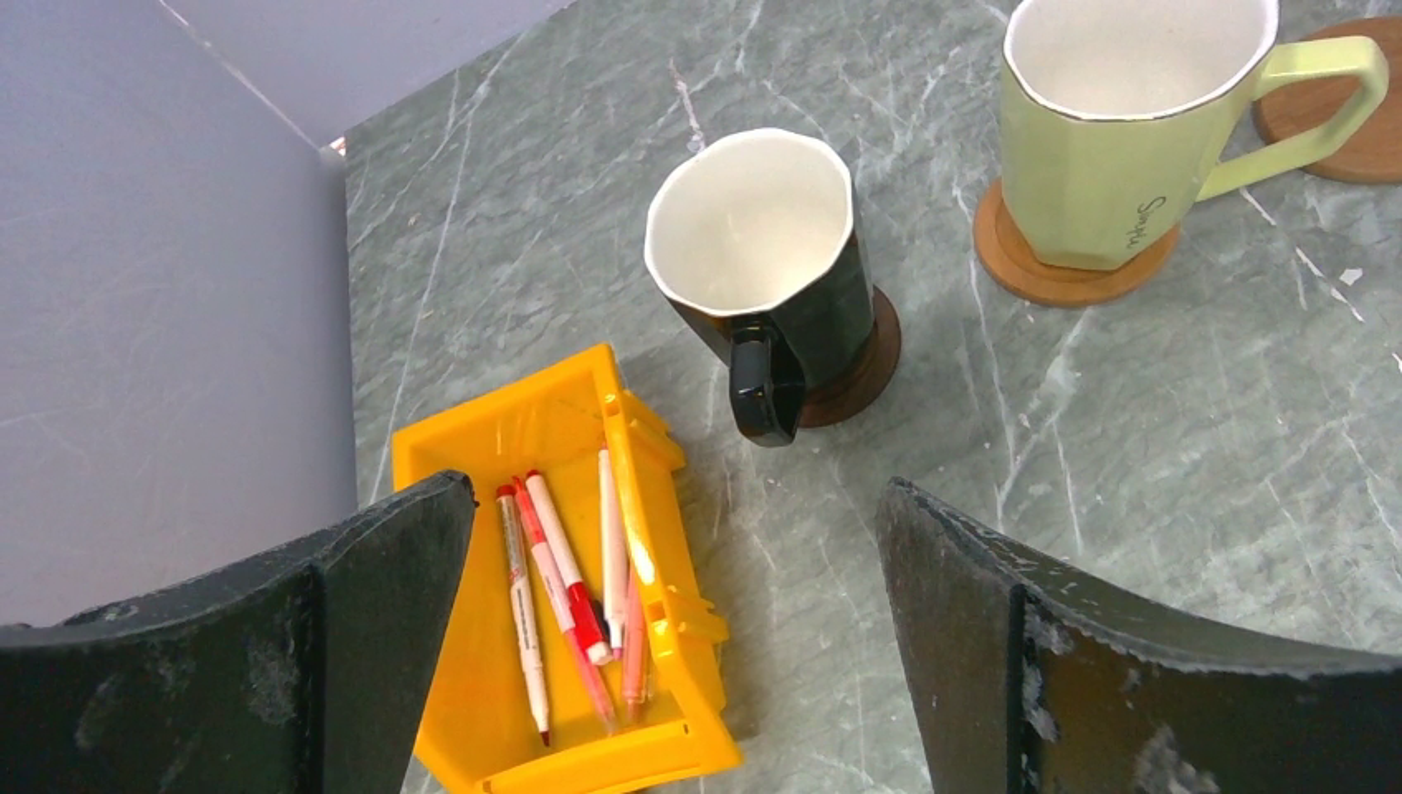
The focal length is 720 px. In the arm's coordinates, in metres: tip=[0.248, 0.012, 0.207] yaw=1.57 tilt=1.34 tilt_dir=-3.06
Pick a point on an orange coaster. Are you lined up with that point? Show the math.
Orange coaster: at (1068, 288)
Spot straight below the gripper: (838, 621)
Gap right in the image ≈ 0.121 m
Gap up in the image ≈ 0.142 m
Image right, in the arm's axes = (cos(yaw), sin(yaw)) = (cos(1.57), sin(1.57)) = (0.001, 1.000)
Image up, in the arm's axes = (-sin(yaw), cos(yaw)) = (-1.000, 0.001)
Move = gap right · image right + gap up · image up = 0.121 · (0.001, 1.000) + 0.142 · (-1.000, 0.001) = (-0.142, 0.121) m
Goal = tip + move = (0.248, 0.012) + (-0.142, 0.121) = (0.106, 0.133) m
Distance to move = √((-0.142)² + 0.121²) = 0.187 m
Lined up (within 0.02 m)? 0.187 ≥ 0.02, so no
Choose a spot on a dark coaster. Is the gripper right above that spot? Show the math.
Dark coaster: at (834, 404)
Spot straight below the gripper: (838, 621)
Gap right in the image ≈ 0.008 m
Gap up in the image ≈ 0.098 m
Image right, in the arm's axes = (cos(yaw), sin(yaw)) = (cos(1.57), sin(1.57)) = (0.001, 1.000)
Image up, in the arm's axes = (-sin(yaw), cos(yaw)) = (-1.000, 0.001)
Move = gap right · image right + gap up · image up = 0.008 · (0.001, 1.000) + 0.098 · (-1.000, 0.001) = (-0.098, 0.008) m
Goal = tip + move = (0.248, 0.012) + (-0.098, 0.008) = (0.150, 0.020) m
Distance to move = √((-0.098)² + 0.008²) = 0.098 m
Lined up (within 0.02 m)? 0.098 ≥ 0.02, so no
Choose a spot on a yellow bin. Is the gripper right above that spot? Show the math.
Yellow bin: at (538, 425)
Spot straight below the gripper: (838, 621)
Gap right in the image ≈ -0.132 m
Gap up in the image ≈ 0.092 m
Image right, in the arm's axes = (cos(yaw), sin(yaw)) = (cos(1.57), sin(1.57)) = (0.001, 1.000)
Image up, in the arm's axes = (-sin(yaw), cos(yaw)) = (-1.000, 0.001)
Move = gap right · image right + gap up · image up = -0.132 · (0.001, 1.000) + 0.092 · (-1.000, 0.001) = (-0.092, -0.132) m
Goal = tip + move = (0.248, 0.012) + (-0.092, -0.132) = (0.156, -0.120) m
Distance to move = √((-0.092)² + (-0.132)²) = 0.161 m
Lined up (within 0.02 m)? 0.161 ≥ 0.02, so no
